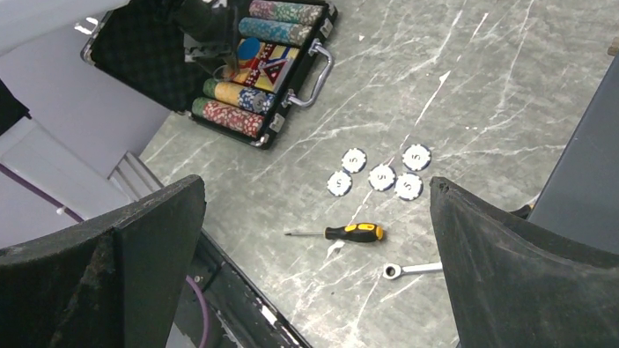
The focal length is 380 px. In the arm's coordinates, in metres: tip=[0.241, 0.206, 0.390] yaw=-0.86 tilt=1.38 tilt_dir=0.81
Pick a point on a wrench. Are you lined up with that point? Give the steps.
Wrench: at (394, 270)
Where the gripper would land if lowered straight down: (470, 284)
Error right in the image ≈ -0.092 m
Error up in the image ≈ 0.021 m
Image right, in the arm's axes = (cos(yaw), sin(yaw)) = (cos(-0.86), sin(-0.86)) = (0.652, -0.758)
Image up, in the arm's axes = (-sin(yaw), cos(yaw)) = (0.758, 0.652)
Move = error right * image right + error up * image up = -0.092 * (0.652, -0.758) + 0.021 * (0.758, 0.652) = (-0.044, 0.083) m
Goal = tip + move = (0.241, 0.206) + (-0.044, 0.083) = (0.197, 0.289) m
Length of the move = sqrt((-0.044)^2 + 0.083^2) = 0.094 m
Lined up (within 0.02 m)? 0.094 >= 0.02, so no
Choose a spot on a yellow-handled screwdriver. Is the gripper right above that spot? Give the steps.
Yellow-handled screwdriver: at (360, 233)
Where the gripper would land if lowered straight down: (470, 284)
Error right in the image ≈ -0.127 m
Error up in the image ≈ 0.069 m
Image right, in the arm's axes = (cos(yaw), sin(yaw)) = (cos(-0.86), sin(-0.86)) = (0.652, -0.758)
Image up, in the arm's axes = (-sin(yaw), cos(yaw)) = (0.758, 0.652)
Move = error right * image right + error up * image up = -0.127 * (0.652, -0.758) + 0.069 * (0.758, 0.652) = (-0.031, 0.141) m
Goal = tip + move = (0.241, 0.206) + (-0.031, 0.141) = (0.210, 0.347) m
Length of the move = sqrt((-0.031)^2 + 0.141^2) = 0.144 m
Lined up (within 0.02 m)? 0.144 >= 0.02, so no
